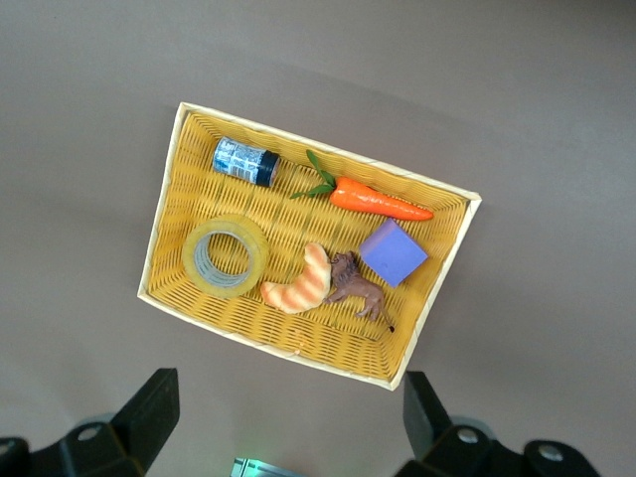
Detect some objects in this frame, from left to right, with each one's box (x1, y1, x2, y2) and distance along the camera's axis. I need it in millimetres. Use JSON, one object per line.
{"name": "yellow wicker basket", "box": [138, 103, 481, 391], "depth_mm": 574}
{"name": "yellow tape roll", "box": [182, 215, 269, 298], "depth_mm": 538}
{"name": "blue black can", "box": [213, 136, 279, 187], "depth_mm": 497}
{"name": "orange toy carrot", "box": [291, 150, 433, 221], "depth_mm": 511}
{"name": "brown lion figurine", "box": [323, 251, 387, 321], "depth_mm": 543}
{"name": "purple block", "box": [360, 219, 427, 287], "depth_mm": 497}

